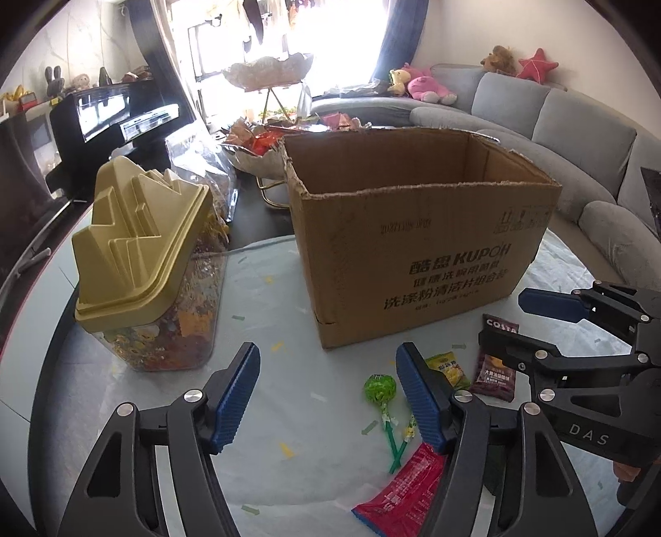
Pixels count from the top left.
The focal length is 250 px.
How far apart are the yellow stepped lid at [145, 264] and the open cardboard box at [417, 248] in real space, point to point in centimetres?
Roughly 19.4 centimetres.
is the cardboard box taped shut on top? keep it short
No, its top is open
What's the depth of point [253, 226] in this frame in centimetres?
Roughly 39.2 centimetres.
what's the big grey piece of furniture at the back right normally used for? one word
Sitting
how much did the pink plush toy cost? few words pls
Can't tell from the photo
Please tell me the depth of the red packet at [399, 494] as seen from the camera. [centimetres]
Roughly 12.0 centimetres.
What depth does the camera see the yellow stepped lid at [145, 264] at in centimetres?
Roughly 15.5 centimetres.
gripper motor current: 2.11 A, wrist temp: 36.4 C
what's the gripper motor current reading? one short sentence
The gripper motor current is 2.11 A.
